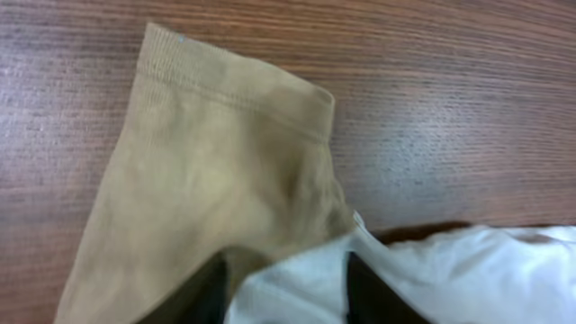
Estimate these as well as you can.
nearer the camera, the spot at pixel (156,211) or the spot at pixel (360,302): the spot at pixel (360,302)
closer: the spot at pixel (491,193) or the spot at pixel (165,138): the spot at pixel (165,138)
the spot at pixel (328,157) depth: 11.9 centimetres
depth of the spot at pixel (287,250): 11.3 centimetres
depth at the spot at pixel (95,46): 9.0 centimetres
